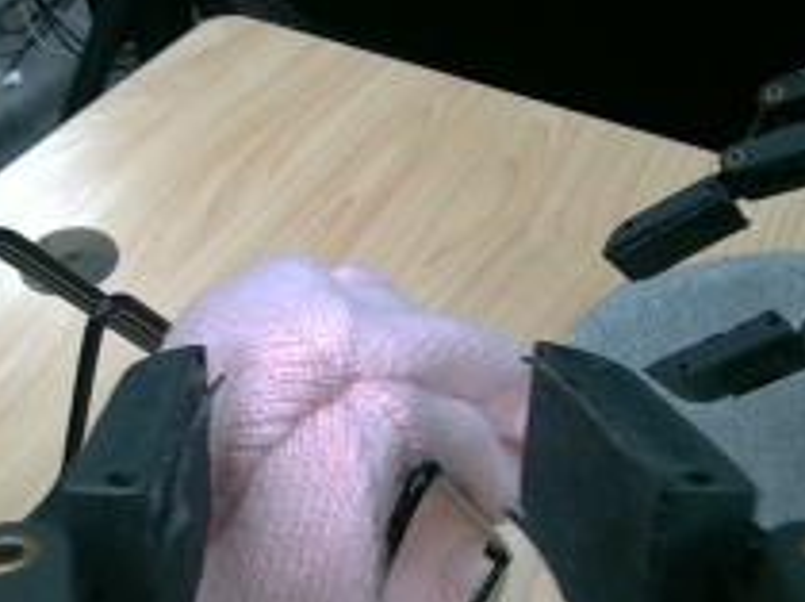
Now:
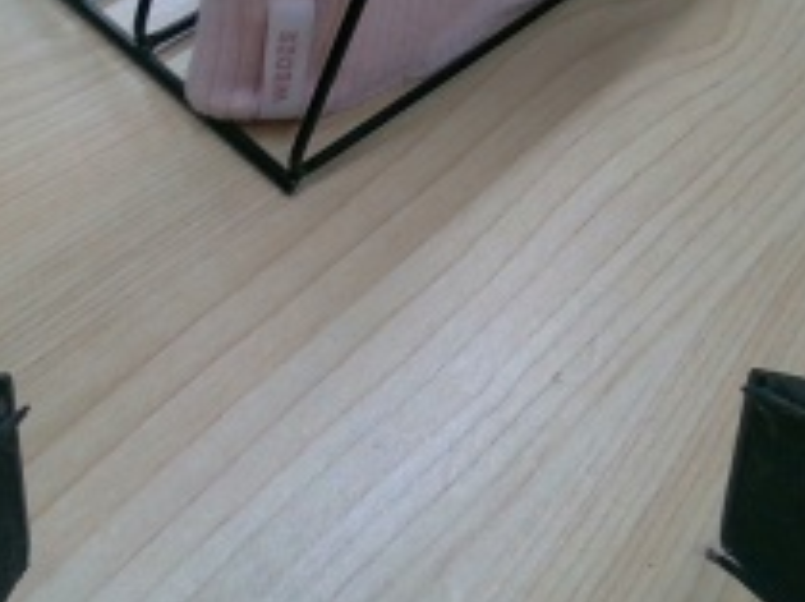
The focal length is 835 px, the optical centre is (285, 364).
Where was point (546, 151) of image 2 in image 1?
out of view
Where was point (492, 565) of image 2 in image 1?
out of view
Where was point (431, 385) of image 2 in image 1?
out of view
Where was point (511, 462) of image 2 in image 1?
out of view
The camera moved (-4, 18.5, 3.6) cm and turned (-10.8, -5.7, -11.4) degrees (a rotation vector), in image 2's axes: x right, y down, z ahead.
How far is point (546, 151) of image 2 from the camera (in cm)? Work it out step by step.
In image 1: out of view, so can't triangulate
Depth by eye ≈ 21.4 cm
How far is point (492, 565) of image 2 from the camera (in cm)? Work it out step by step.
In image 1: out of view, so can't triangulate
Depth by eye ≈ 16.2 cm
